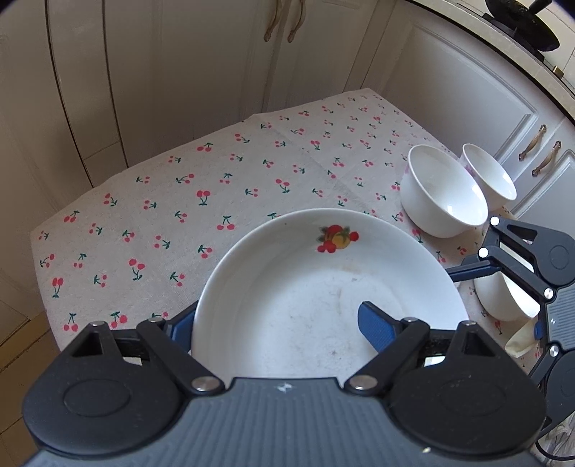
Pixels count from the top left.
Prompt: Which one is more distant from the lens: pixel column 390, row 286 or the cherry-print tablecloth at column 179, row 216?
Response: the cherry-print tablecloth at column 179, row 216

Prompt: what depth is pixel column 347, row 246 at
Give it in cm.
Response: 17.3 cm

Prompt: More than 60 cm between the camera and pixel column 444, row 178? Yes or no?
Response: no

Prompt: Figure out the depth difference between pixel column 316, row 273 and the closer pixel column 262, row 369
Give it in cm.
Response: 3.0 cm

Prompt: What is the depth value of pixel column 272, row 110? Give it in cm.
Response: 67.4 cm

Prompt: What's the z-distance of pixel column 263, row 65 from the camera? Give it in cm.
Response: 52.6 cm

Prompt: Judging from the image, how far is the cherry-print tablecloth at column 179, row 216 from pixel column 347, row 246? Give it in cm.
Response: 13.6 cm

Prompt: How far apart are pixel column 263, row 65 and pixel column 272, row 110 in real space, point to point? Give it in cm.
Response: 15.8 cm

